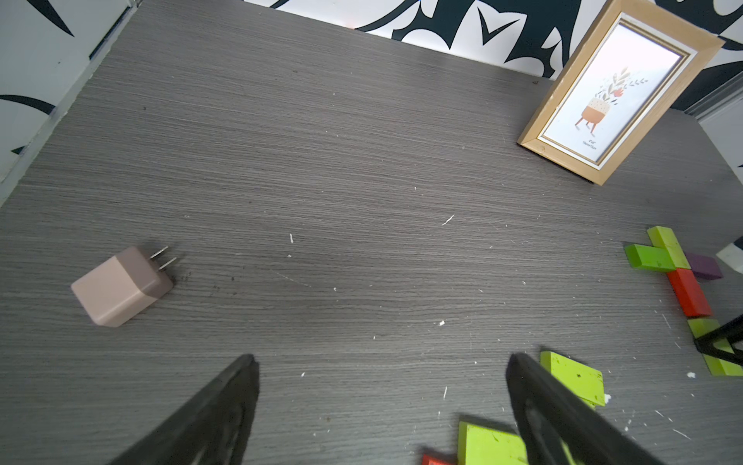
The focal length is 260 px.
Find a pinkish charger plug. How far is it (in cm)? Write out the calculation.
Position in the image: (120, 287)
Edges: (112, 257), (146, 307)
Span in pixels = √((146 - 112)² + (307 - 257)²) = 60 px
Real span ≈ 4.5 cm
Depth = focal length × real span / span in pixels = 260 × 4.5 / 60 = 19.5 cm
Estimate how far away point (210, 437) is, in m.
0.073
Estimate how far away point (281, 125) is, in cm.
32.9
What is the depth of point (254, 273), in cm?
24.6
